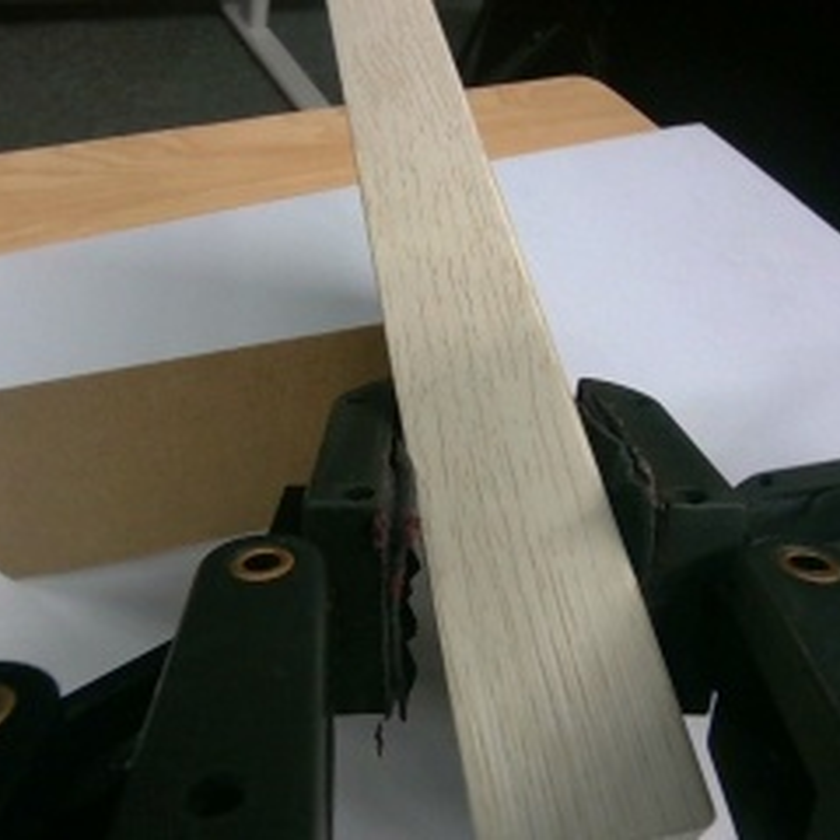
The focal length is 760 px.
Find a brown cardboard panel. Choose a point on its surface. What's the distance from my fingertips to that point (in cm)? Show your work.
Where the fingertips would meet: pixel (484, 471), depth ≈ 11.4 cm
Brown cardboard panel: pixel (134, 439), depth ≈ 24.1 cm
Ahead = object depth - fingertip depth = 24.1 - 11.4 = 12.7 cm
Right of the fingertips ≈ -10.0 cm
Down from the fingertips ≈ -0.2 cm
Total distance = √(ahead² + right² + down²) = √(12.7² + (-10.0)² + (-0.2)²) = 16.2 cm
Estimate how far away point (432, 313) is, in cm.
10.6
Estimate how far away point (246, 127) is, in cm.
46.2
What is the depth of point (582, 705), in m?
0.072
